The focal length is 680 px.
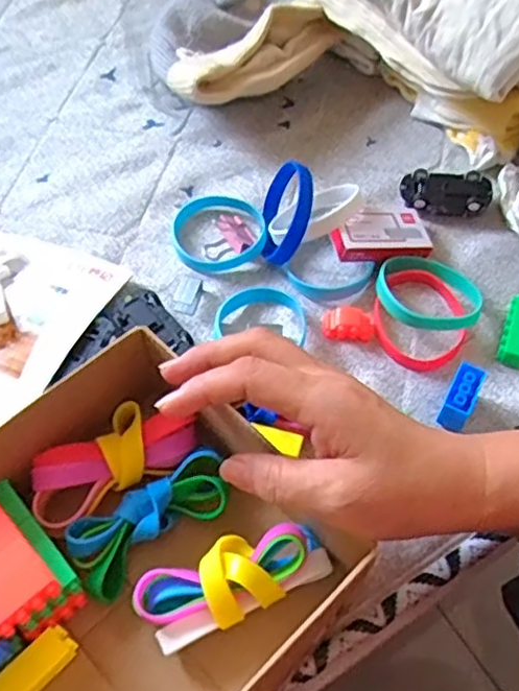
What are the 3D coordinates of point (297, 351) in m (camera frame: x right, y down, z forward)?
(0.018, 0.003, 0.321)

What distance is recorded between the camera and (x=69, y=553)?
351 mm

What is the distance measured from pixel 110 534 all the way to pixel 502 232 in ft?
1.102

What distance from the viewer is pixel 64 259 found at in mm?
473

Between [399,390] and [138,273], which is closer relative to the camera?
[399,390]

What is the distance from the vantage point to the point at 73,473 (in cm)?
36.1

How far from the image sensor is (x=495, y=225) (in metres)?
0.494

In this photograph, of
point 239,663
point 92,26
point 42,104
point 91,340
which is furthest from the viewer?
point 92,26

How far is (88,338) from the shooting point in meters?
0.433

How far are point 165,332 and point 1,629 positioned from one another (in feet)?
0.625

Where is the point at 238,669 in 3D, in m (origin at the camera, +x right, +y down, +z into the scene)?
(-0.010, 0.157, 0.339)

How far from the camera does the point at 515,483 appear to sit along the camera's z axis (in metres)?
0.301

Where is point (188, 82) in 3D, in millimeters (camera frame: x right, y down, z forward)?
(-52, -192, 493)

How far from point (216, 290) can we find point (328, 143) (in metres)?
0.170

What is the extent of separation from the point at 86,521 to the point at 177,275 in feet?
0.616

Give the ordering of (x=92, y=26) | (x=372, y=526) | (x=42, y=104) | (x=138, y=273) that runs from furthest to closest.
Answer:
(x=92, y=26)
(x=42, y=104)
(x=138, y=273)
(x=372, y=526)

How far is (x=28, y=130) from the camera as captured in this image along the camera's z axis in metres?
0.555

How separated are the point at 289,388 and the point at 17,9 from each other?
21.14 inches

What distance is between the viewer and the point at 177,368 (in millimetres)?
336

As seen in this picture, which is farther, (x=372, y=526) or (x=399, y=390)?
(x=399, y=390)

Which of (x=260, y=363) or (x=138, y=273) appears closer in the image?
(x=260, y=363)

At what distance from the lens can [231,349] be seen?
0.328 m

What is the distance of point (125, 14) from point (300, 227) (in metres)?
0.329
